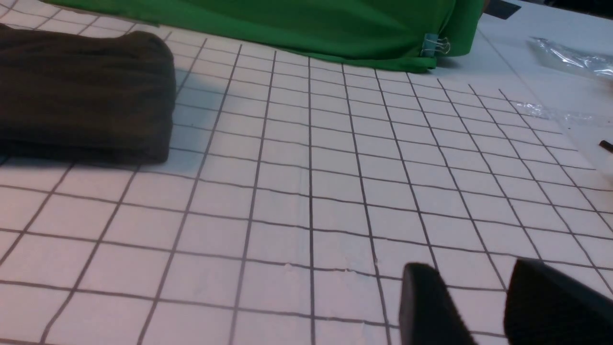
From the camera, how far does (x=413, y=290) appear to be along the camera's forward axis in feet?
0.307

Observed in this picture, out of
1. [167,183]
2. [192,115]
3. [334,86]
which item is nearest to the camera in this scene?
[167,183]

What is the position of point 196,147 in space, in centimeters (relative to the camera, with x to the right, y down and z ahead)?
(-10.8, -2.9, 39.2)

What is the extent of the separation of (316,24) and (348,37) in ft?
0.164

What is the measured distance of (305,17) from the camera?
0.615 metres

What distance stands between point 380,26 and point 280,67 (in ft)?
0.549

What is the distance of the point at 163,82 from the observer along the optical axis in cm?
41.6

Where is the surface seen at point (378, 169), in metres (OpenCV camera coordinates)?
(0.060, -0.011, 0.415)

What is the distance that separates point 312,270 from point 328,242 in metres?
0.032

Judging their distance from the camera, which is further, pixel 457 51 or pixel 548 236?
pixel 457 51

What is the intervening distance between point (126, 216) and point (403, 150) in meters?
0.272

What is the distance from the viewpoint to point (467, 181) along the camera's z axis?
426mm

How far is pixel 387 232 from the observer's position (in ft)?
1.139

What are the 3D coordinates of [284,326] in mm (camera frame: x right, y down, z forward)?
(-19, 88, 264)

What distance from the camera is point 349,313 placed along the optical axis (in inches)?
11.01

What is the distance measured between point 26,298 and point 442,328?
0.836ft

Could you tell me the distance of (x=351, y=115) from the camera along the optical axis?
19.38 inches

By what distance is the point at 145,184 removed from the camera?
34.2cm

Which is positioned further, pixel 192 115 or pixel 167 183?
pixel 192 115

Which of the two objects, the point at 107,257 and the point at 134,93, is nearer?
the point at 107,257

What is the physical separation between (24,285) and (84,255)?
0.117 feet

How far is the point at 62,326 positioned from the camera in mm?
239

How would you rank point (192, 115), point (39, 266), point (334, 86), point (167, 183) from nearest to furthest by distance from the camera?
point (39, 266) < point (167, 183) < point (192, 115) < point (334, 86)
